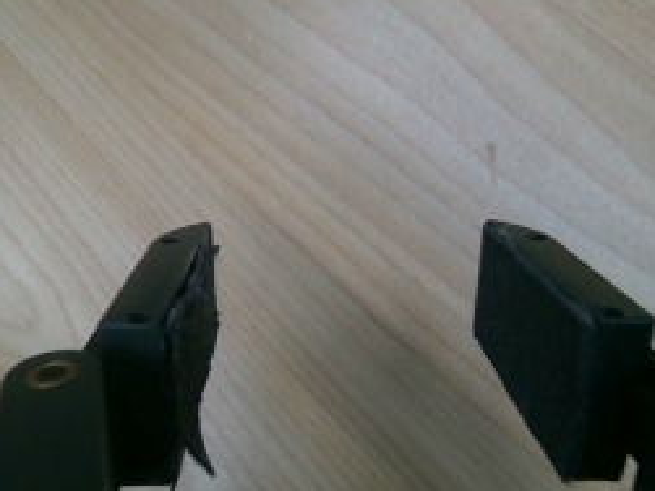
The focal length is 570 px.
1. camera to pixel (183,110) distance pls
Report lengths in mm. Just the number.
138
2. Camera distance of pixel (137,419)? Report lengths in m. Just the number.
0.069
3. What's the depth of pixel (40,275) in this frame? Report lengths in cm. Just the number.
13.2
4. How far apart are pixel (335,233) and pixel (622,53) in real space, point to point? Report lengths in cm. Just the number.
8.2
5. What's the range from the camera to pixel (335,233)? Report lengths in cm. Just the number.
13.2
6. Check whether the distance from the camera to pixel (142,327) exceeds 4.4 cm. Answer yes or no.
Yes
